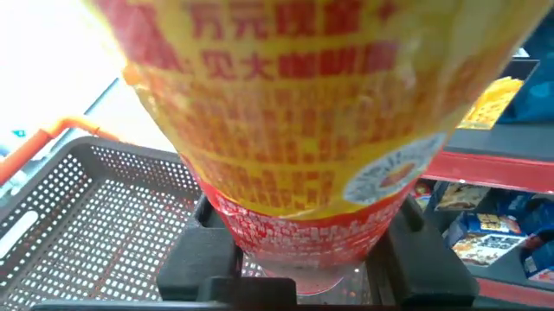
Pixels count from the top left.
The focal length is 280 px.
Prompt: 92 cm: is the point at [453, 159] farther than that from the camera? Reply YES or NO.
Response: NO

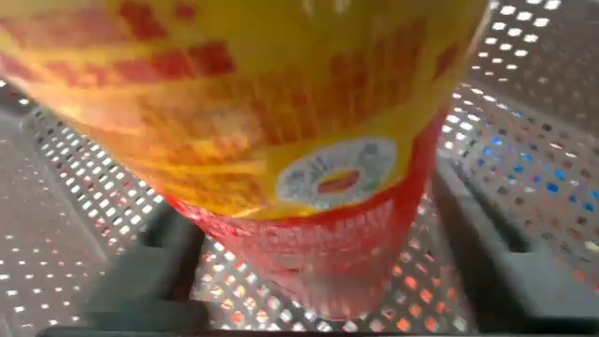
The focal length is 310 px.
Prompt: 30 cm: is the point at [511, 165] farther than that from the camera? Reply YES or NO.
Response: NO

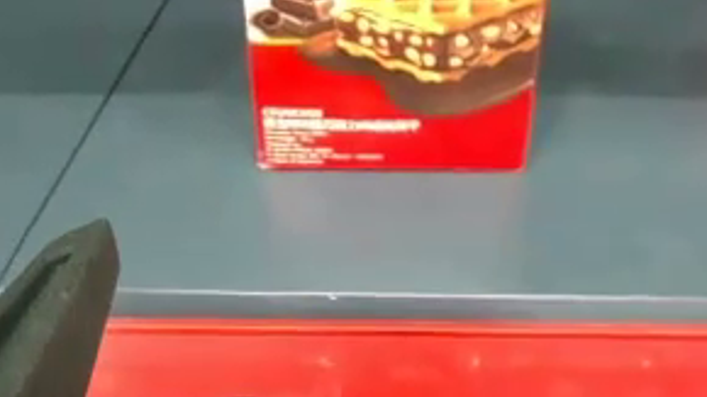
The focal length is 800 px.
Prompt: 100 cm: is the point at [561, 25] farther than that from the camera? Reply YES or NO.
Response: NO

